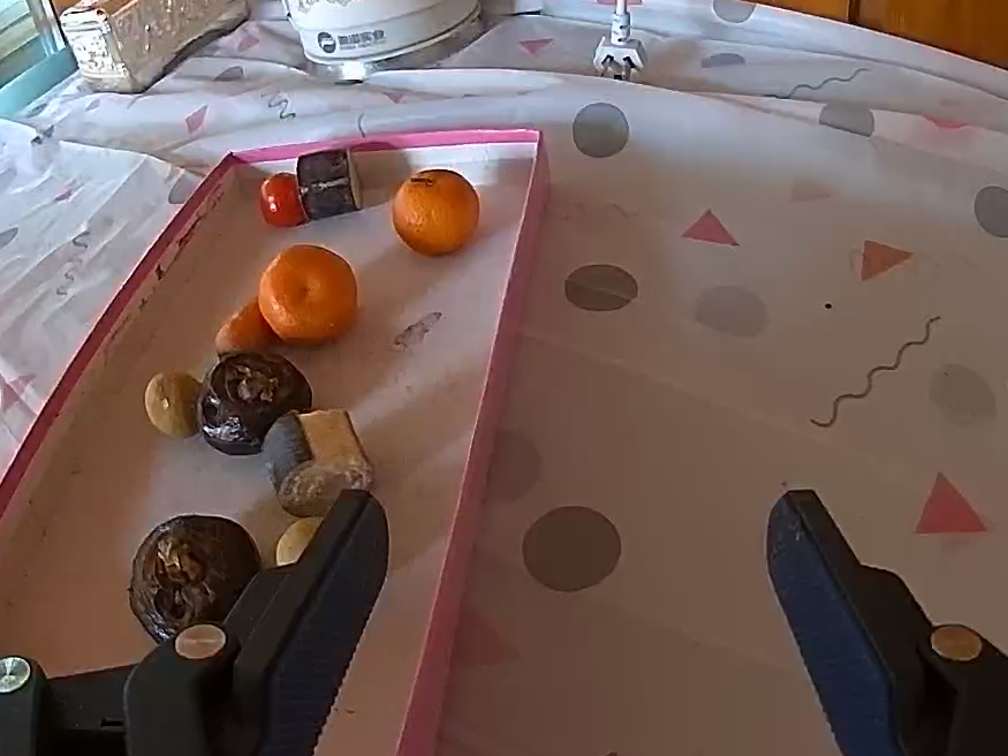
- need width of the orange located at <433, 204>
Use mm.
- 39mm.
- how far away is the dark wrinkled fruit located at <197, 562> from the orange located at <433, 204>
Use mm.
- 182mm.
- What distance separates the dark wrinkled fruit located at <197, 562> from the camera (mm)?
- 186mm.
